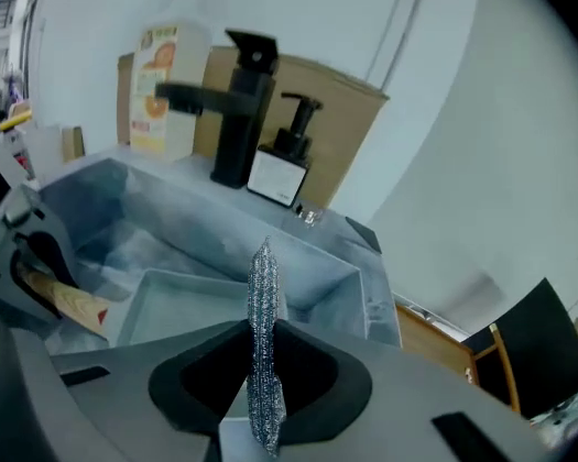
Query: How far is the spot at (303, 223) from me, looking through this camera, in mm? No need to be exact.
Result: 212mm
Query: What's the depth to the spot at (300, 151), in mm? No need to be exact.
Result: 190mm
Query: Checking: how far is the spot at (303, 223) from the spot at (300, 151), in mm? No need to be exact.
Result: 88mm
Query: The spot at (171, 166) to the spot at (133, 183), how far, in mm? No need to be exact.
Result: 68mm
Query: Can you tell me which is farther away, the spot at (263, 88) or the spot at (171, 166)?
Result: the spot at (171, 166)
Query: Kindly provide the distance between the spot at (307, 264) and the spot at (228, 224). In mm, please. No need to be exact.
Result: 108mm
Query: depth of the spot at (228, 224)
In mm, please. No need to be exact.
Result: 193mm
